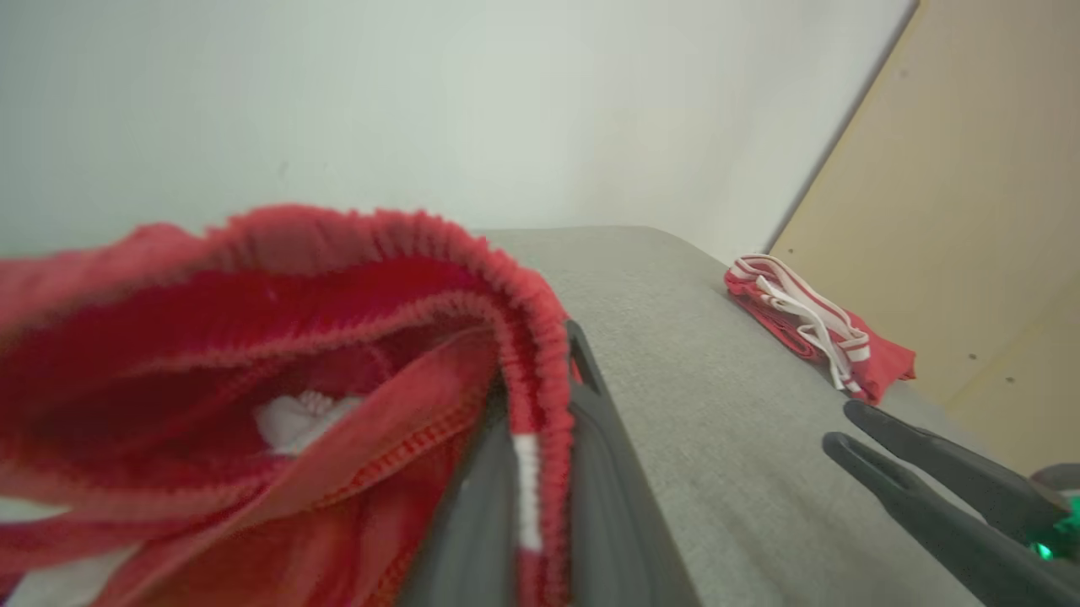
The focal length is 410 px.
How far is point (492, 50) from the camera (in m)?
0.461
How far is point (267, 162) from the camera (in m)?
0.391
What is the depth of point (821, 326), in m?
0.332
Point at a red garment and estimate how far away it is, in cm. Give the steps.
Pixel: (819, 330)
Edge pixels: (799, 355), (834, 304)
Span in pixels = √((834 - 799)² + (355 - 304)²) = 62 px
True span ≈ 5.1 cm
Distance from the camera = focal length · true span / span in pixels = 410 · 5.1 / 62 = 33.7 cm
